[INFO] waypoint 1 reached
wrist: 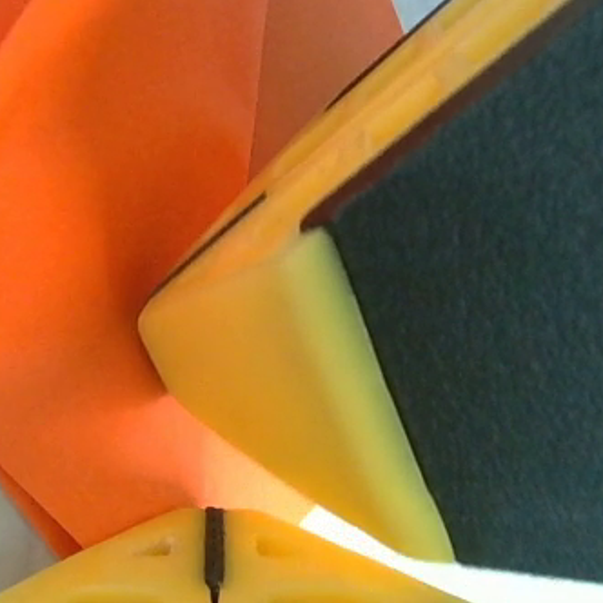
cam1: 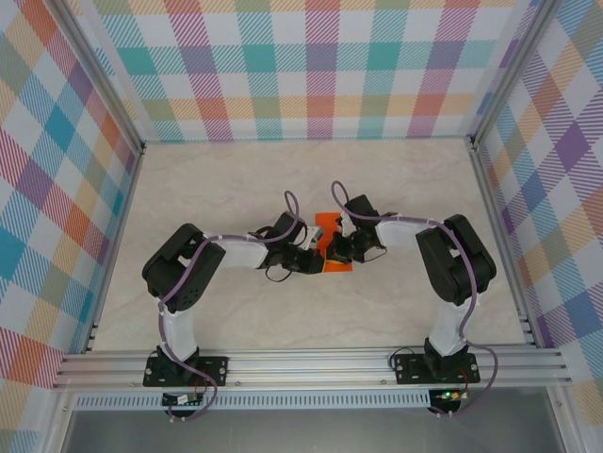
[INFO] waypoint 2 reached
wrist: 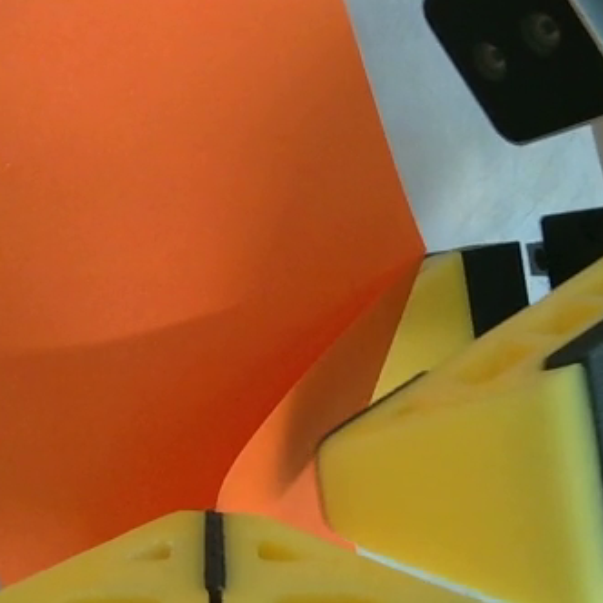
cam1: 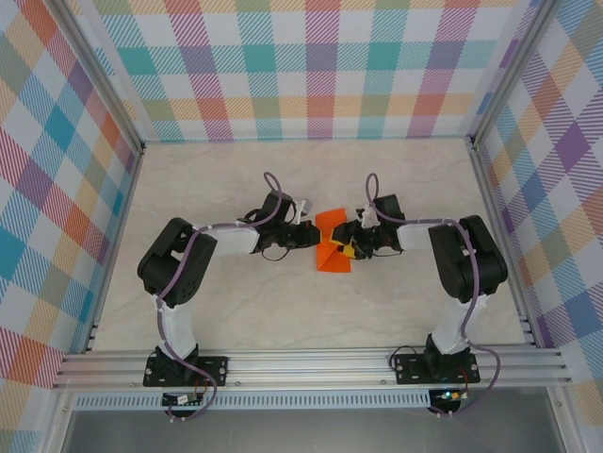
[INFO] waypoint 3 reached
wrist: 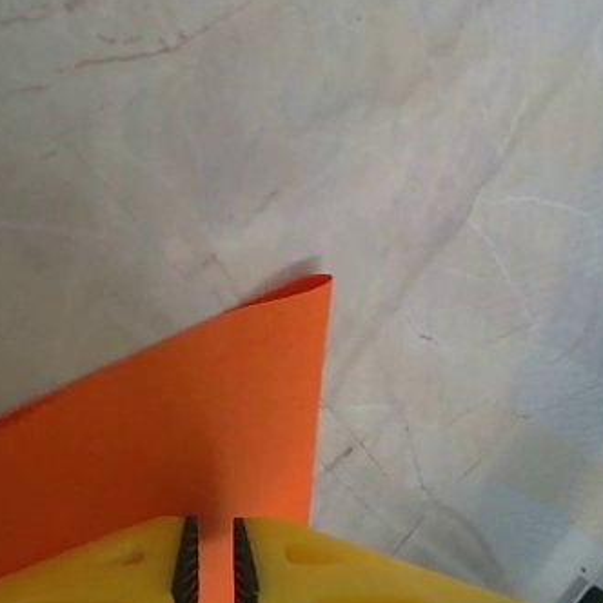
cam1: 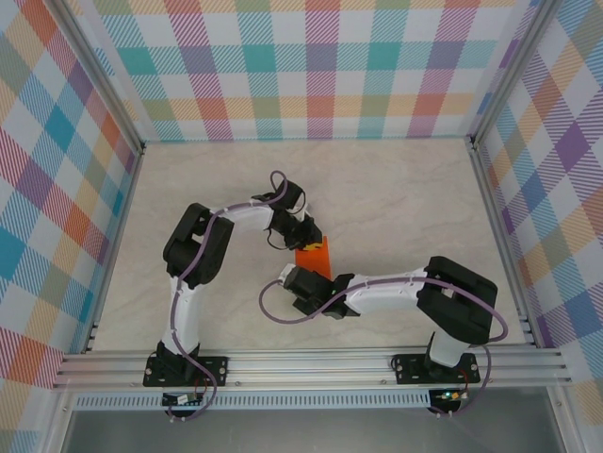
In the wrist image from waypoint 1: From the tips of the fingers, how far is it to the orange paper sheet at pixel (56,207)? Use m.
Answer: 0.049
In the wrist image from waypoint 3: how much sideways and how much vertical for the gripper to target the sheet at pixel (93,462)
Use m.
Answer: 0.013 to the left; 0.023 up
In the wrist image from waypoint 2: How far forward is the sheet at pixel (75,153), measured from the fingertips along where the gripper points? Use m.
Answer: 0.057
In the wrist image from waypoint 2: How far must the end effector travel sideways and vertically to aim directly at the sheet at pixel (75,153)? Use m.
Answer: 0.025 to the left; 0.037 up
